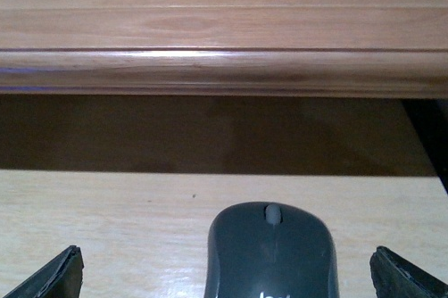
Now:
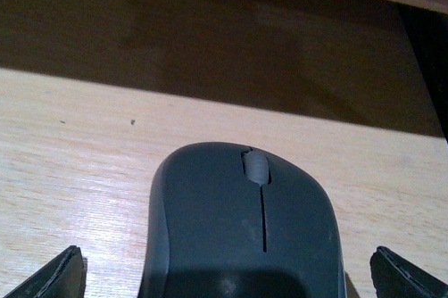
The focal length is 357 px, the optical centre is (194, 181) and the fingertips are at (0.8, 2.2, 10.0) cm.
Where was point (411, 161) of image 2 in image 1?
[408, 198]
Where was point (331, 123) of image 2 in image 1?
[341, 178]
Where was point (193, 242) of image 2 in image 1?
[232, 260]
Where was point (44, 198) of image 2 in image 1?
[143, 250]
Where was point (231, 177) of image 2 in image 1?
[256, 222]
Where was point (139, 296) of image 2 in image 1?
out of view
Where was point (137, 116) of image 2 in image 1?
[197, 191]
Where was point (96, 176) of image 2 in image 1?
[174, 233]
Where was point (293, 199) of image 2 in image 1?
[297, 231]
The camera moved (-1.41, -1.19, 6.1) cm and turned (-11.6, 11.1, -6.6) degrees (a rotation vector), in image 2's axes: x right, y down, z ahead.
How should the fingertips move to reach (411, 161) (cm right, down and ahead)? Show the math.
Match in image 1: (408, 198)
Lens distortion: small
Corrected for the turn = (408, 198) rotated by (11.6, -11.1, 6.6) degrees = (324, 146)
Shift in x = 324 - 411 = -87 px
Pixels from centre = 324 - 194 = 130 px
Depth = (focal length * move right - pixels from centre * move ahead) / shift = (357 * (-1.41) - 130 * 6.1) / (-87) = (-503.37 - 793) / (-87) = -1296.37 / (-87) = 14.9 cm
Right of the camera = (x - centre x) * depth / focal length = (411 - 194) * 14.9 / 357 = 9.1 cm
Down from the camera = (y - centre y) * depth / focal length = (161 - 181) * 14.9 / 357 = -0.8 cm
From the fingertips = (right, down, depth) - fingertips = (9.1, -0.8, 14.9) - (0.8, 2.2, 10.0) = (8.3, -3.0, 4.9) cm
Between the fingers? no
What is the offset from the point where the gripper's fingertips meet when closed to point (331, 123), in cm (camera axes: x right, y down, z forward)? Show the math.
Match in image 1: (341, 178)
Lens distortion: small
Corrected for the turn = (341, 178) rotated by (11.6, -11.1, 6.6) degrees = (270, 119)
Shift in x = 270 - 331 = -61 px
Pixels from centre = 270 - 194 = 76 px
Depth = (focal length * move right - pixels from centre * move ahead) / shift = (357 * (-1.41) - 76 * 6.1) / (-61) = (-503.37 - 463.6) / (-61) = -966.97 / (-61) = 15.9 cm
Right of the camera = (x - centre x) * depth / focal length = (331 - 194) * 15.9 / 357 = 6.1 cm
Down from the camera = (y - centre y) * depth / focal length = (123 - 181) * 15.9 / 357 = -2.6 cm
From the fingertips = (right, down, depth) - fingertips = (6.1, -2.6, 15.9) - (0.8, 2.2, 10.0) = (5.3, -4.8, 5.9) cm
Between the fingers? no
